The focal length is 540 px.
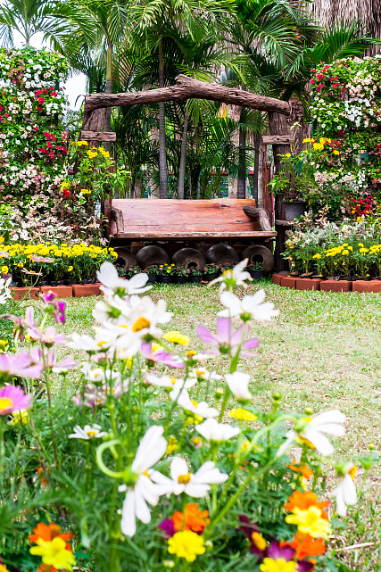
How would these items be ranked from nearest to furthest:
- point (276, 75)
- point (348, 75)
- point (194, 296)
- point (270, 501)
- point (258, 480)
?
point (270, 501), point (258, 480), point (194, 296), point (348, 75), point (276, 75)

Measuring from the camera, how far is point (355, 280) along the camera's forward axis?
6.07 meters

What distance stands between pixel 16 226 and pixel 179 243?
2189 millimetres

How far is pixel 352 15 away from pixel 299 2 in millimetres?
1073

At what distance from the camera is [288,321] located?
4.59 metres

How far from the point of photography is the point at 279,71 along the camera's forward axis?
9006 millimetres

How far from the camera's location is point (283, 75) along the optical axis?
896cm

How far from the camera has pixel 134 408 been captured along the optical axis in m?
1.06

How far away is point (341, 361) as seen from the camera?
334cm

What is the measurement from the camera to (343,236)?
256 inches

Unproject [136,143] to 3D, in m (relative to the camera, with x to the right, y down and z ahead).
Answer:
(-1.18, -3.10, 11.79)

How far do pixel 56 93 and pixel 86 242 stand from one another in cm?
197

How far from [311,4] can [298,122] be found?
4367 millimetres

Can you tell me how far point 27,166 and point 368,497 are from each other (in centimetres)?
593

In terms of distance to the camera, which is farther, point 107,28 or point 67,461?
point 107,28

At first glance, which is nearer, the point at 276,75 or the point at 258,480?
the point at 258,480

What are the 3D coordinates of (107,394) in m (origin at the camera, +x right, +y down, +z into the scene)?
(-0.15, 0.19, 0.96)

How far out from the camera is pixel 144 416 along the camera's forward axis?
1065mm

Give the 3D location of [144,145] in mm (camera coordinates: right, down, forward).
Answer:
(-997, -3075, 11924)

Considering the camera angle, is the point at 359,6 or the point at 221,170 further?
the point at 221,170

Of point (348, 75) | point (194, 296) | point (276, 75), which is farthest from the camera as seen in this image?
point (276, 75)

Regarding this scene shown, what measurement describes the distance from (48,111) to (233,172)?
588 cm

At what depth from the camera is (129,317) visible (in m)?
0.78
